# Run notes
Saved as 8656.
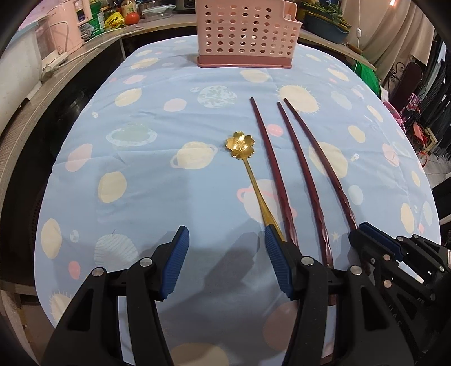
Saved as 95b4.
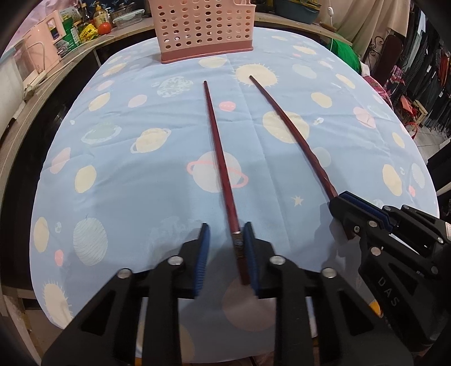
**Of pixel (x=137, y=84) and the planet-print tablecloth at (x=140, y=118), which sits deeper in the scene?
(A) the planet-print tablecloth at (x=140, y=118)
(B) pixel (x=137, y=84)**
(B)

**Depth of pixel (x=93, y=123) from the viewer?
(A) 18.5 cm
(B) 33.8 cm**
(A)

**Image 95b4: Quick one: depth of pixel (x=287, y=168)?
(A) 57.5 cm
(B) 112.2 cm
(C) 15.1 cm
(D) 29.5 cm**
(C)

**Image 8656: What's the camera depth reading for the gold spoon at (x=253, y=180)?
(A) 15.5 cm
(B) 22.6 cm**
(A)

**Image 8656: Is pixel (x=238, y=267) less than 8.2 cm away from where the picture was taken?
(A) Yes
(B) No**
(B)

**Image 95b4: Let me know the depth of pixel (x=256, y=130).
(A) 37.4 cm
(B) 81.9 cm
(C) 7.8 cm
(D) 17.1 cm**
(D)

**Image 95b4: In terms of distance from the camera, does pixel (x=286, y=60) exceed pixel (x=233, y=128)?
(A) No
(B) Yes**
(B)

